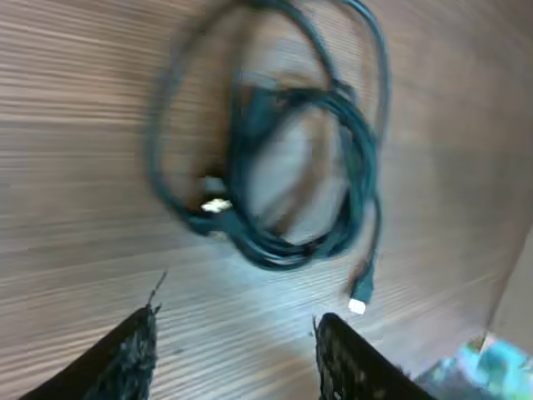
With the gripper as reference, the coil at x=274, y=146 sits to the right.
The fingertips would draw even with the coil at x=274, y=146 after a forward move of 175 mm.
